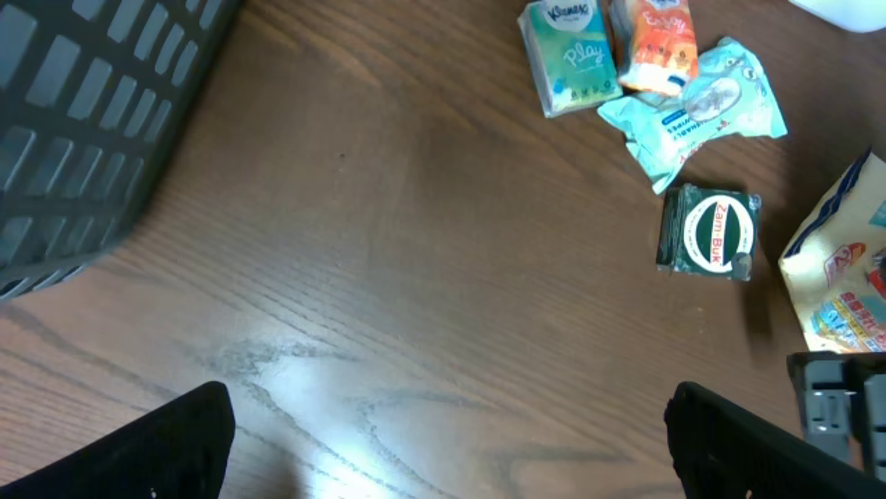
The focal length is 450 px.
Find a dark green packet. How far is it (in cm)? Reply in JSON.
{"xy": [709, 216], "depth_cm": 32.2}
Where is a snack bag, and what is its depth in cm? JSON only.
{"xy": [654, 28], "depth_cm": 28.8}
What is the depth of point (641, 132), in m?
0.312
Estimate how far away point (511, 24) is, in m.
0.323
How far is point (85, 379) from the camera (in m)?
0.297
